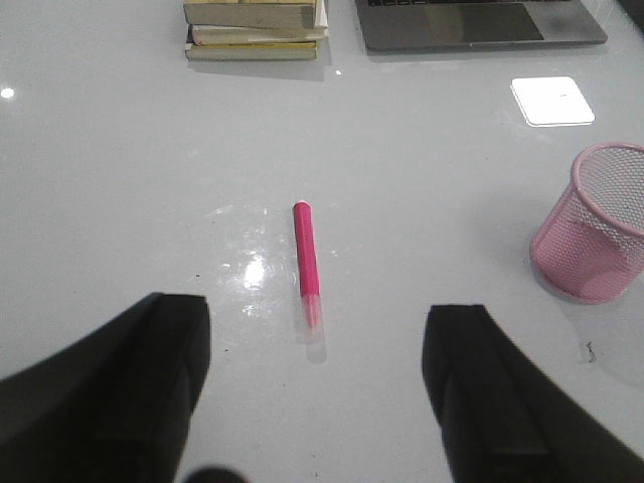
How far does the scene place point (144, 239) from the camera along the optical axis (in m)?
0.43

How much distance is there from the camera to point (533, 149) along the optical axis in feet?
1.67

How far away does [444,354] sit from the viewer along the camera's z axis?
93 millimetres

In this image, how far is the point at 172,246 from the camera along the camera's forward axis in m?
0.43

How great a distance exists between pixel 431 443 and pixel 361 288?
4.92 inches

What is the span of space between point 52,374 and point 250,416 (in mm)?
290

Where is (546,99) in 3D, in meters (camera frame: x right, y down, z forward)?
(0.251, -0.134, 0.556)

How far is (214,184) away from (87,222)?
0.380 ft

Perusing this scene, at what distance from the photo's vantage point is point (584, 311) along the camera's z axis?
0.40 metres

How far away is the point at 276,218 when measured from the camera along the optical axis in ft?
1.47

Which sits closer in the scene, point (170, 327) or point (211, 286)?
point (170, 327)

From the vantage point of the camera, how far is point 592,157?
0.37 meters

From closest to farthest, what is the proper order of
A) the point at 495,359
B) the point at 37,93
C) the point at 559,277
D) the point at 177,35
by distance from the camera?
the point at 495,359 → the point at 559,277 → the point at 37,93 → the point at 177,35

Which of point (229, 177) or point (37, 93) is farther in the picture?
point (37, 93)

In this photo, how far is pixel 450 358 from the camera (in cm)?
9.1

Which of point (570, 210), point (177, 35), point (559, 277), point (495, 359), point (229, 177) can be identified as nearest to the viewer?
point (495, 359)

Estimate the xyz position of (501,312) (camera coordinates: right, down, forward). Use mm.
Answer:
(143, 75, 397)

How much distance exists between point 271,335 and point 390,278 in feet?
0.36

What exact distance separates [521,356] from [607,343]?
352 millimetres

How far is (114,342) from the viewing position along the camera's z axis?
0.09 m

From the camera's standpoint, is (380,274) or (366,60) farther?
(366,60)

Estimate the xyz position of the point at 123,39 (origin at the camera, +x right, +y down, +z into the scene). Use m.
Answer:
(-0.243, -0.218, 0.606)

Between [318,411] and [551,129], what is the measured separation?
38.2 centimetres
